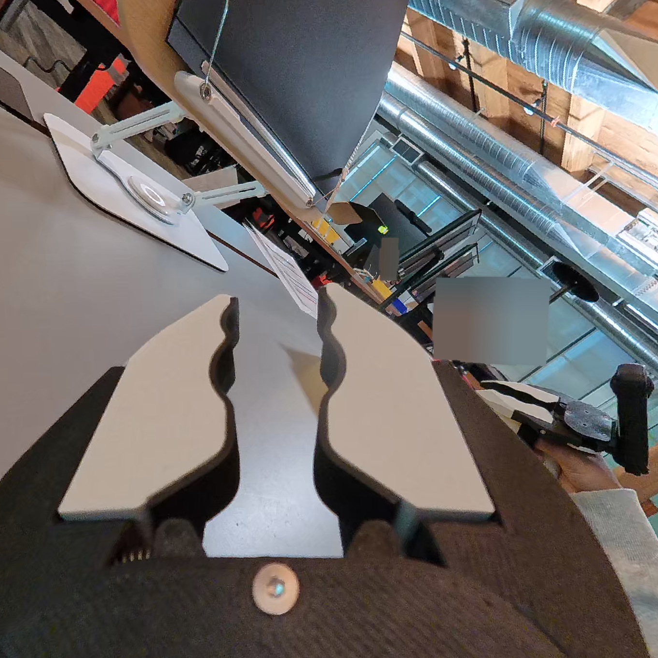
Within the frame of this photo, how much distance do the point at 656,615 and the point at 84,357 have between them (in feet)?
1.946

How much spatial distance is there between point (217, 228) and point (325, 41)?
0.326 m

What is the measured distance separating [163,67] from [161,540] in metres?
0.338

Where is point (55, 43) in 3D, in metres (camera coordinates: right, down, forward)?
(-2.871, -2.973, 3.658)

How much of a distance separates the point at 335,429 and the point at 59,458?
0.052 m

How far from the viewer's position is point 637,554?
0.482m

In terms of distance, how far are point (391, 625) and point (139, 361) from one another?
0.073 meters

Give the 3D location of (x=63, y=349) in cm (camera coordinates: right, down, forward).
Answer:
(-14.2, 1.1, 18.9)

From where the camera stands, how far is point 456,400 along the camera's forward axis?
0.287 ft

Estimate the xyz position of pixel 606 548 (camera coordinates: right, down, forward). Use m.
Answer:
(0.308, 0.249, 0.491)

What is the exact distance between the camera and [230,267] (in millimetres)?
539

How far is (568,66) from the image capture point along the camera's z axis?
2709 mm

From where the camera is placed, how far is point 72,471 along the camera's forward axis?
0.210 ft

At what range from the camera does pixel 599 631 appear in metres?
0.055

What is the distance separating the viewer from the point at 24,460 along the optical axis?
2.54 inches

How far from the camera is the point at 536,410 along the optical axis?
1.740 ft

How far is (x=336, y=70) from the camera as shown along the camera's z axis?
0.437 metres
